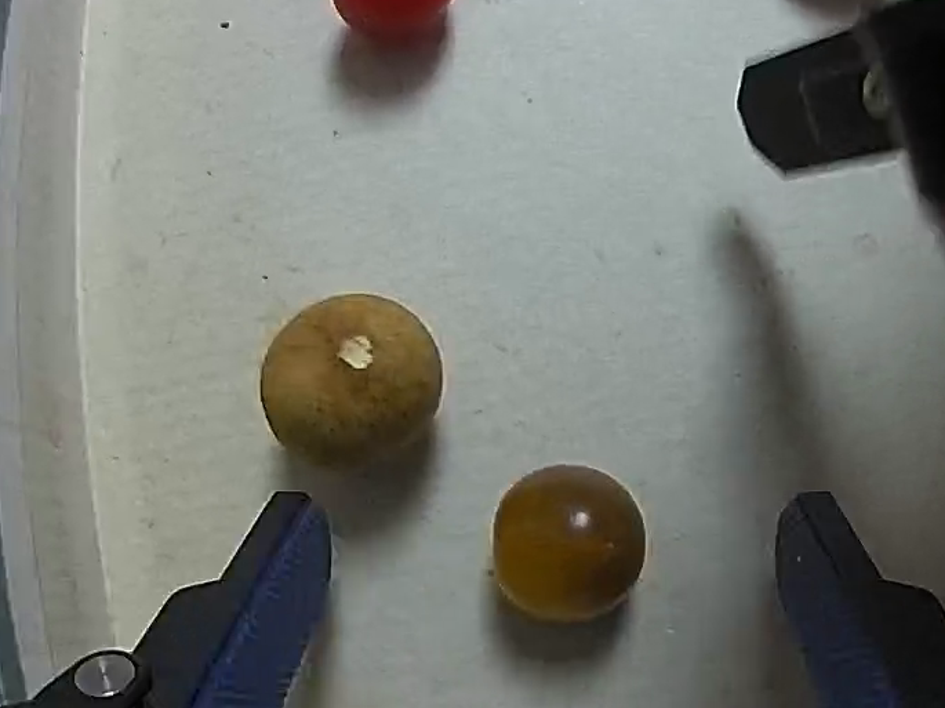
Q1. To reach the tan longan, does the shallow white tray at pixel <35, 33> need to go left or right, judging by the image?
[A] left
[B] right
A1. [B] right

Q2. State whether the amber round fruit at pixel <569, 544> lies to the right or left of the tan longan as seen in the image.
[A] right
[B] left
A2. [A] right

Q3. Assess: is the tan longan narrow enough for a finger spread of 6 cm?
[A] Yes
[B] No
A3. [A] Yes

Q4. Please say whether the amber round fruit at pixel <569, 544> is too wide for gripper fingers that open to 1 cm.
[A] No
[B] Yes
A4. [B] Yes

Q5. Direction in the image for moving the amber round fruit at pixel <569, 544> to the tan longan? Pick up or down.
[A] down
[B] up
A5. [B] up

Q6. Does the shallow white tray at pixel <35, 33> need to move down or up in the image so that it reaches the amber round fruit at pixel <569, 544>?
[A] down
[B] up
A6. [A] down

